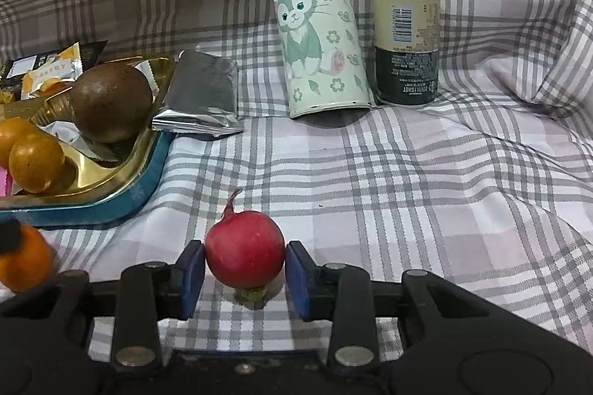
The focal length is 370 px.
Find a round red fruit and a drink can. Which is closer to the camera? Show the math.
Round red fruit: at (245, 247), depth ≈ 13.4 cm
Drink can: at (405, 45), depth ≈ 26.1 cm
Compare the depths: 13.4 < 26.1
Closer to the camera: round red fruit
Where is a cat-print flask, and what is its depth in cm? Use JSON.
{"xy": [317, 30], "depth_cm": 25.8}
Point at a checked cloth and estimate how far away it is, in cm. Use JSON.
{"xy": [437, 205], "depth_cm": 20.0}
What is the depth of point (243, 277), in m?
0.13
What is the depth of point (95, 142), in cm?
25.1
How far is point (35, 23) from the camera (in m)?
0.36
